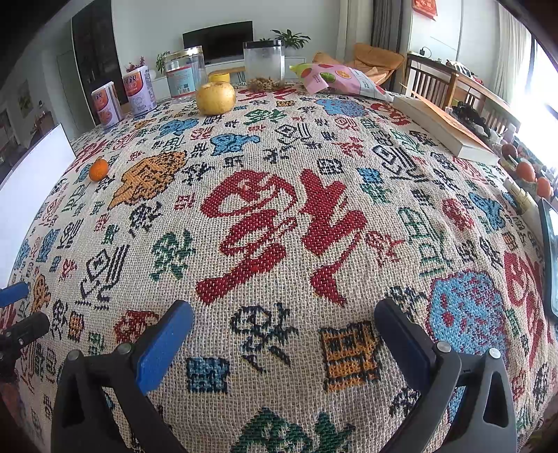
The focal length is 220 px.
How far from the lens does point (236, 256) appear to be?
12.9cm

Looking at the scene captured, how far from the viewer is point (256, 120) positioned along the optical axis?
0.253 meters

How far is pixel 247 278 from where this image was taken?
12.0cm

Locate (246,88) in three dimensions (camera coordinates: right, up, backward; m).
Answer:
(-0.079, 0.334, -0.385)

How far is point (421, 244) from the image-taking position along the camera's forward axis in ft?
0.427

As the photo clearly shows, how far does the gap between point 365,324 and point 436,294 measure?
0.055 metres

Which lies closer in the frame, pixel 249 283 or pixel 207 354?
pixel 207 354

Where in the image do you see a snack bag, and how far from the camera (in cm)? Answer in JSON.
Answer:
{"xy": [344, 82], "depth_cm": 31.2}

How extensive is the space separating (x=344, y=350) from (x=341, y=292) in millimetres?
33

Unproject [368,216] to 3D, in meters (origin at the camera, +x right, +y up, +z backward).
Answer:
(0.063, 0.017, -0.147)

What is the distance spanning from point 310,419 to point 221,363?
51 millimetres

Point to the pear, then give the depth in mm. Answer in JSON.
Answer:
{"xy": [215, 98], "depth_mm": 252}

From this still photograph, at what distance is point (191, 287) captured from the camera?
4.58 inches

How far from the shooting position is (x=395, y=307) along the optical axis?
0.089m

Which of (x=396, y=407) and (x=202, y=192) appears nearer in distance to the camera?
(x=396, y=407)

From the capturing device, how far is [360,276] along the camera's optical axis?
11.8cm

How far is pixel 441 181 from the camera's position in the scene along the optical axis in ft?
0.568

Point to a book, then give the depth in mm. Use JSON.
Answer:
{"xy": [450, 132], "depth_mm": 215}

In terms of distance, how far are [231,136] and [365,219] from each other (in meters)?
0.178

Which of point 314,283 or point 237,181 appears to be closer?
point 314,283

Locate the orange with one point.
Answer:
(98, 170)
